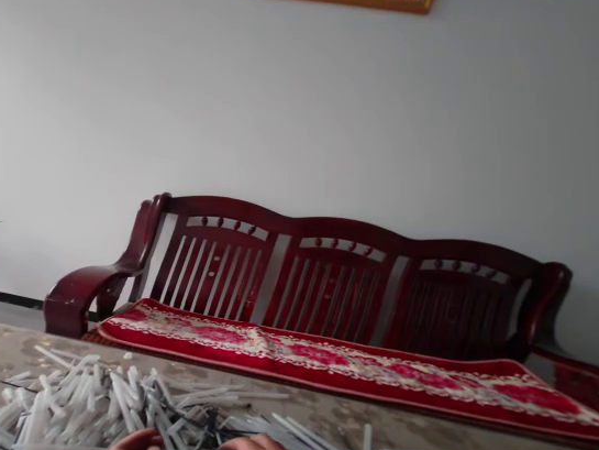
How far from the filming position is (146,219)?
136.6 centimetres

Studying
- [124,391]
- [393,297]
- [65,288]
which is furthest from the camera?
[393,297]

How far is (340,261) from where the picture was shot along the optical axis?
154.8 centimetres

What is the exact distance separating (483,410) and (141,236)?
53.70 inches

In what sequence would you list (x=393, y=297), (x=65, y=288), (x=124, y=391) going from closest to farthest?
(x=124, y=391) → (x=65, y=288) → (x=393, y=297)

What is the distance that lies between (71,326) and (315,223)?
43.13 inches

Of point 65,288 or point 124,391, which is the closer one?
point 124,391

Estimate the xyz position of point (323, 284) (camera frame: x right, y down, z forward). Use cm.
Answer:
(9.7, 32.9, 149.9)

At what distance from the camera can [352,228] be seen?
63.27 inches

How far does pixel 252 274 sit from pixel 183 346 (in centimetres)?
60.6

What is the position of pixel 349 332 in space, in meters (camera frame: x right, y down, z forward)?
(0.211, 0.598, 1.484)

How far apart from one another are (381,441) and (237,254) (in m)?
1.035

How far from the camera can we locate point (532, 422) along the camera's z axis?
105.4 cm

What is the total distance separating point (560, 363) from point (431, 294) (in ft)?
1.702

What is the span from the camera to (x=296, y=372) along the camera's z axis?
92.8 cm

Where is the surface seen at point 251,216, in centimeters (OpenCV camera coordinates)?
(-20.2, -5.0, 148.9)

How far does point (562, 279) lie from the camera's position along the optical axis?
1.635 meters

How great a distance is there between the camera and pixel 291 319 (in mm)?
1443

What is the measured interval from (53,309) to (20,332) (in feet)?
0.823

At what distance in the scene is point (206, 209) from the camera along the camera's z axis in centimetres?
144.2

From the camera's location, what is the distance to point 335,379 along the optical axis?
96.8 cm

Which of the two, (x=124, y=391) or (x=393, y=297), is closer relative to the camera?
(x=124, y=391)
